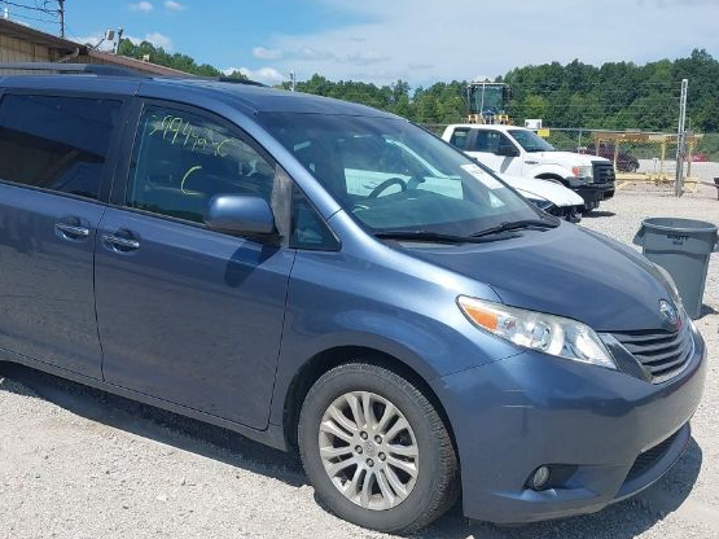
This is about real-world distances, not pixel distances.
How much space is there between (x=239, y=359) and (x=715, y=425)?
303cm

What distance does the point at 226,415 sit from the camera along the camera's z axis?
3.96 m

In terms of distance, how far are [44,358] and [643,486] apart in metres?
3.10

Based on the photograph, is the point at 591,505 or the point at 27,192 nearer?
the point at 591,505

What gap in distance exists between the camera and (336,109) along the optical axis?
4657 millimetres

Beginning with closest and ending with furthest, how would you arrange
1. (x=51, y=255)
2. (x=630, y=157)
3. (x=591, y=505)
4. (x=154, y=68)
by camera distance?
(x=591, y=505), (x=51, y=255), (x=154, y=68), (x=630, y=157)

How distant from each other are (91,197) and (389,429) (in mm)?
2002

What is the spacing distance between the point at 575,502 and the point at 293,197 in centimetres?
175

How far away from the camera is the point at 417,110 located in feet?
239

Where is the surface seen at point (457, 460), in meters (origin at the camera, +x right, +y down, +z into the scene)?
(0.39, 0.76, 3.37)

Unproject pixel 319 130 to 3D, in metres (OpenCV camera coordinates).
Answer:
(-0.20, -0.68, 4.26)

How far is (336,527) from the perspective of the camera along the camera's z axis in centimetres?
367

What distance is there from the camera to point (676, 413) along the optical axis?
12.0 ft

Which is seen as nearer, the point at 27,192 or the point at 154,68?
the point at 27,192

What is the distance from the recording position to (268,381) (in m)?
3.78

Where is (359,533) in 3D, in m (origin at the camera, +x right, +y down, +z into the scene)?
(0.00, 1.13, 3.62)

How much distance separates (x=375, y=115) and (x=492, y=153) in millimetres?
14142

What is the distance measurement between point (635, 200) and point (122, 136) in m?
21.6

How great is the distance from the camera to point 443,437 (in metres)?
3.34

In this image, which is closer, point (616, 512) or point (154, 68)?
point (616, 512)

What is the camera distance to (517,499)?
3275mm

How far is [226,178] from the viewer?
160 inches

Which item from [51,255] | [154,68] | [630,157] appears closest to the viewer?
[51,255]
